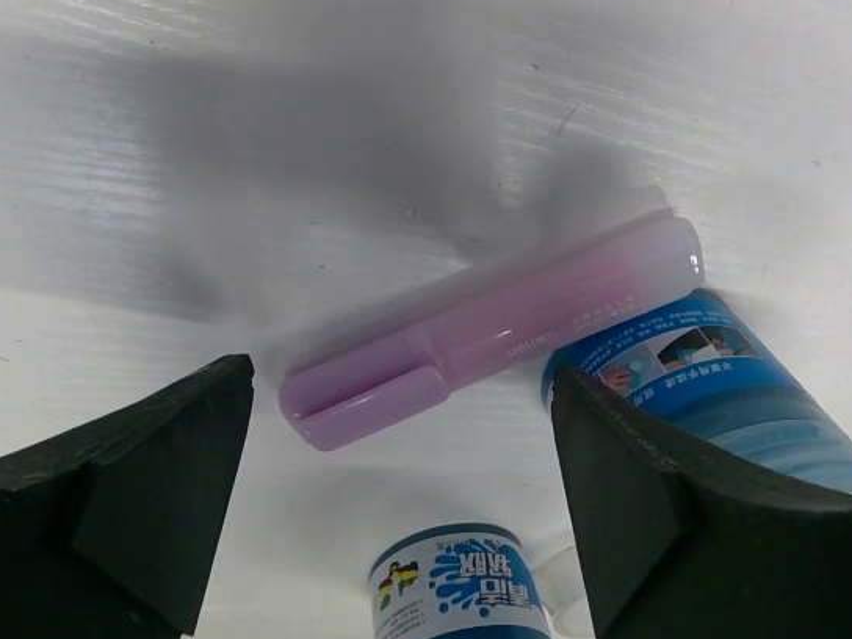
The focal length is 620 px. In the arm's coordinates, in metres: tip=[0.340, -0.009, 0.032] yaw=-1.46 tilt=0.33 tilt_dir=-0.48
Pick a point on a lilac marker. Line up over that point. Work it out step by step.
Lilac marker: pixel (368, 387)
Going straight down, the gripper lands at: (389, 338)
Offset right in the picture: about -0.006 m
Offset up in the picture: about -0.011 m
Picture right, in the arm's axes = (cos(yaw), sin(yaw)) = (cos(-1.46), sin(-1.46)) = (0.111, -0.994)
Picture up, in the arm's axes = (-sin(yaw), cos(yaw)) = (0.994, 0.111)
Move = offset right * picture right + offset up * picture up = -0.006 * (0.111, -0.994) + (-0.011) * (0.994, 0.111) = (-0.012, 0.005) m
Goal = tip + move = (0.340, -0.009) + (-0.012, 0.005) = (0.328, -0.004) m
Distance to move = sqrt((-0.012)^2 + 0.005^2) = 0.013 m
Lined up before the move (within 0.02 m)? 0.013 < 0.02, so yes
